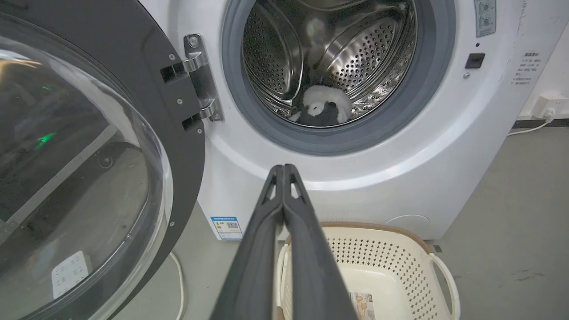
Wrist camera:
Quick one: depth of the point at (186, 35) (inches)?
approximately 12.2 in
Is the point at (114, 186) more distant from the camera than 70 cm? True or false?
false
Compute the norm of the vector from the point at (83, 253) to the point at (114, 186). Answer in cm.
approximately 9.4 cm
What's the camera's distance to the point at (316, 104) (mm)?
approximately 546 mm
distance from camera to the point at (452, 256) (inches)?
approximately 21.5 in
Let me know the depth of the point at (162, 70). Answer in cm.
approximately 28.0 cm
